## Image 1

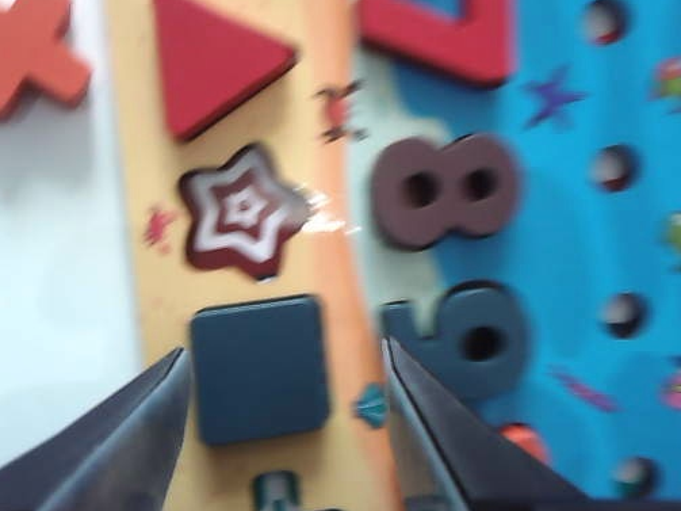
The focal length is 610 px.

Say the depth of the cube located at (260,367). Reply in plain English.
From the lens, the cube located at (260,367) is about 5.7 in away.

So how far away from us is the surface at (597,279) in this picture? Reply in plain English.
The surface at (597,279) is at a depth of 6.7 in.

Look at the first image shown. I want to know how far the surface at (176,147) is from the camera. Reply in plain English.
The camera sees the surface at (176,147) at a depth of 6.2 in.

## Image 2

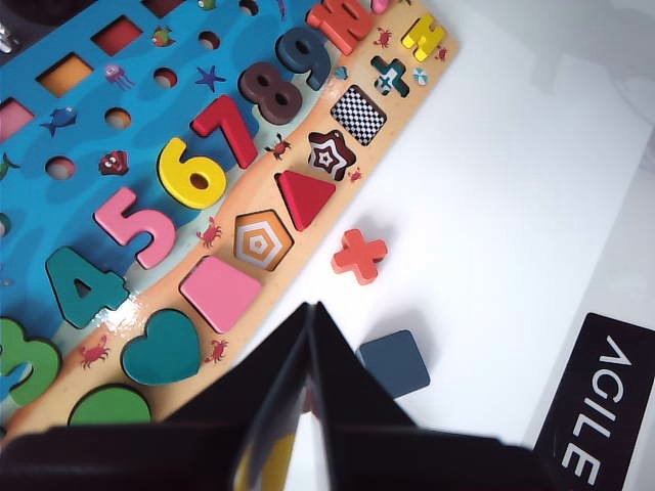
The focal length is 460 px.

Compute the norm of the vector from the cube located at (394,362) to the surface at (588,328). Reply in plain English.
A straight line from the cube located at (394,362) to the surface at (588,328) would be 6.1 in long.

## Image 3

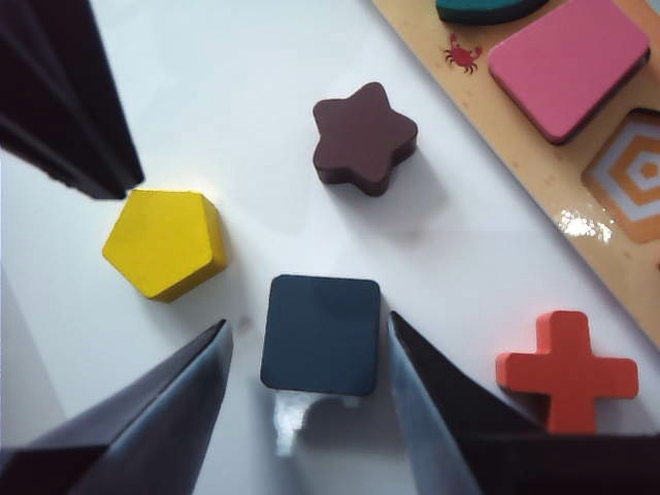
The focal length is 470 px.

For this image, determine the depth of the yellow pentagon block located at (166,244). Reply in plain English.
The yellow pentagon block located at (166,244) sits 5.7 in from the camera.

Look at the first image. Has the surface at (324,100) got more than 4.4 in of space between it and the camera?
Yes.

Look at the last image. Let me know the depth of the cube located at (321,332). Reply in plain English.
The distance from the camera to the cube located at (321,332) is 5.3 in.

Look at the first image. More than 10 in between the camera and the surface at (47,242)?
No.

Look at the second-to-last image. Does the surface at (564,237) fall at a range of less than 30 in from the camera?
Yes.

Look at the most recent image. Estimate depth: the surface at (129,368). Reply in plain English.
The distance between the lens and the surface at (129,368) is 6.0 in.

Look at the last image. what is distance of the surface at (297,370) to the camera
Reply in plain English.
The z-distance from the camera to the surface at (297,370) is 5.2 in.

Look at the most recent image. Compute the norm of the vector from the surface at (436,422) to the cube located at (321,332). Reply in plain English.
From the surface at (436,422) to the cube located at (321,332) it is 2.6 in.

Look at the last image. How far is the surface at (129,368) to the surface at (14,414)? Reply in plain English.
A straight line from the surface at (129,368) to the surface at (14,414) would be 1.6 in long.

